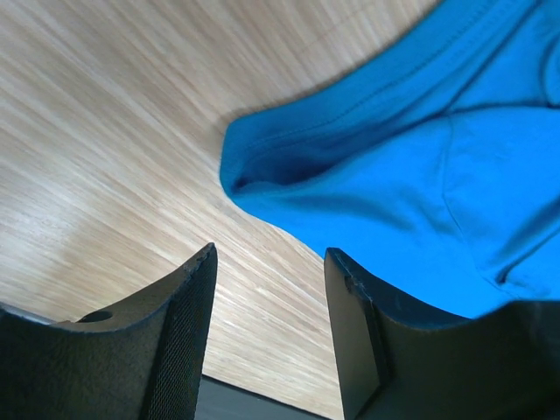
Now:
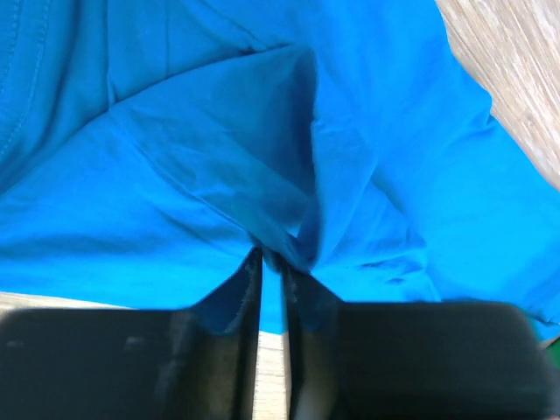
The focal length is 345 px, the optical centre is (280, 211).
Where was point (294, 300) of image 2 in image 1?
on the gripper
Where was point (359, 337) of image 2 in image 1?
on the gripper
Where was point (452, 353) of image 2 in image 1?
on the gripper
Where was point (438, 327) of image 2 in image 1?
on the gripper
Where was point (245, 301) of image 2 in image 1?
on the gripper
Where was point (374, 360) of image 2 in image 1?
on the gripper
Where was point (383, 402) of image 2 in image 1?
on the gripper
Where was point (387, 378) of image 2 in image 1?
on the gripper
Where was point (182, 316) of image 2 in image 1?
on the gripper
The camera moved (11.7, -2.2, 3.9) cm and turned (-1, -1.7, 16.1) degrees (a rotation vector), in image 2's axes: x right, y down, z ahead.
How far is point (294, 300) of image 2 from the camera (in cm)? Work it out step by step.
In image 1: it moves with the camera, so can't triangulate
Depth ≈ 8.8 cm
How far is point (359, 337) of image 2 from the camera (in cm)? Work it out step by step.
In image 1: it moves with the camera, so can't triangulate
Depth ≈ 3.3 cm
